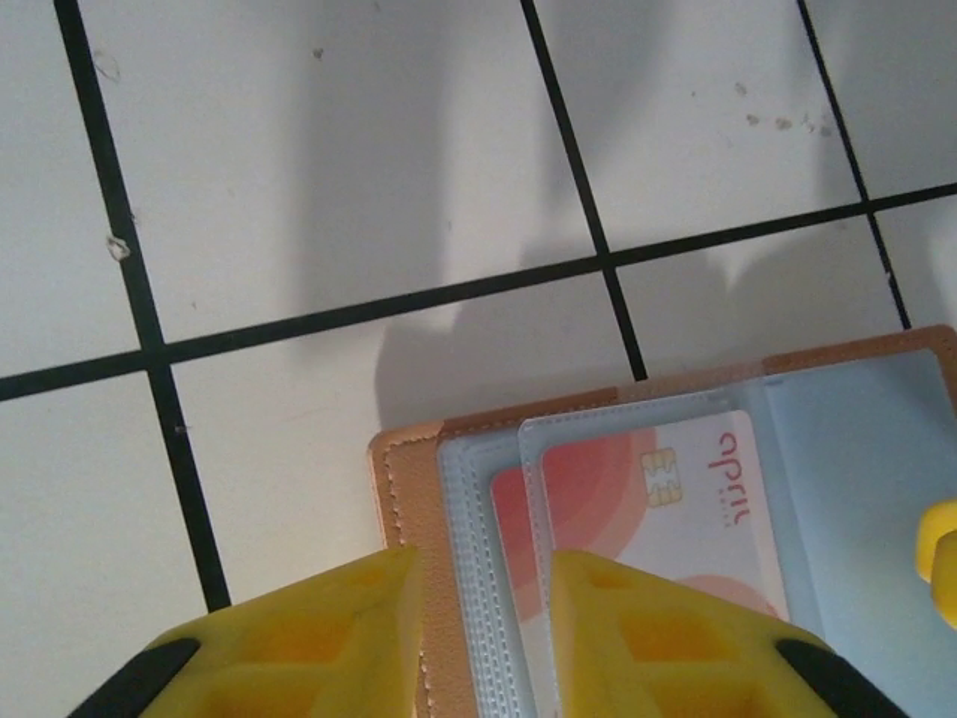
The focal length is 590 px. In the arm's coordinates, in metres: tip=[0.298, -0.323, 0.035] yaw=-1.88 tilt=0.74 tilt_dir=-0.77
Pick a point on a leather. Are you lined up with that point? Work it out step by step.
Leather: at (404, 459)
Where the gripper would land, going straight down: (435, 557)
Offset right in the image: about -0.007 m
Offset up in the image: about 0.020 m
Image right, in the arm's axes = (cos(yaw), sin(yaw)) = (cos(-1.88), sin(-1.88)) = (-0.304, -0.953)
Image up, in the arm's axes = (-sin(yaw), cos(yaw)) = (0.953, -0.304)
Move = offset right * image right + offset up * image up = -0.007 * (-0.304, -0.953) + 0.020 * (0.953, -0.304) = (0.021, 0.001) m
New position = tip + move = (0.298, -0.323) + (0.021, 0.001) = (0.319, -0.322) m
Length of the move = sqrt(0.021^2 + 0.001^2) = 0.021 m
Lined up (within 0.02 m)? 0.021 >= 0.02, so no
